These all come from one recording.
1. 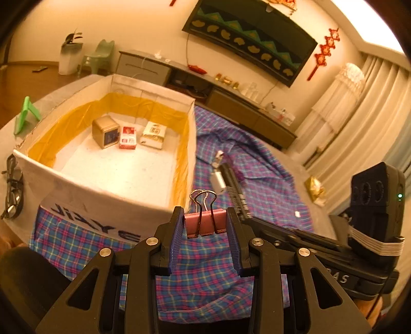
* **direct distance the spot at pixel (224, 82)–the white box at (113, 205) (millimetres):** 1904
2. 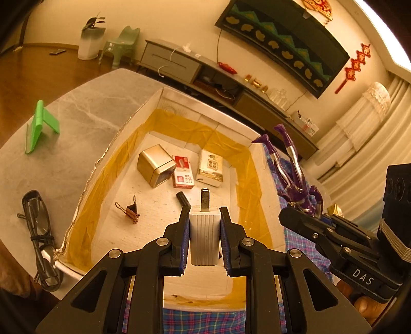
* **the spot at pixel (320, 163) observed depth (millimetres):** 1618
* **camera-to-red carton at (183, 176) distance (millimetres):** 298
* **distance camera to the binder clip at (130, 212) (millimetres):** 203
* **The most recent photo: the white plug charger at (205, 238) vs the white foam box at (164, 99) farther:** white foam box
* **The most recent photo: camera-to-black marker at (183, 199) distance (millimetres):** 272
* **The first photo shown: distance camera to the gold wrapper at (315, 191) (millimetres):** 582
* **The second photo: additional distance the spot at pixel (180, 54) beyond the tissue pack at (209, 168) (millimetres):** 870
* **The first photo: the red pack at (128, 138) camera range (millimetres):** 321
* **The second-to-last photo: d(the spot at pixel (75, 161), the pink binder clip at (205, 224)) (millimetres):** 284
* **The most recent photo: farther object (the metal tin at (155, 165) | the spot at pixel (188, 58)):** spot at pixel (188, 58)
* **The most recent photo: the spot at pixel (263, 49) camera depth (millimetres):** 1188
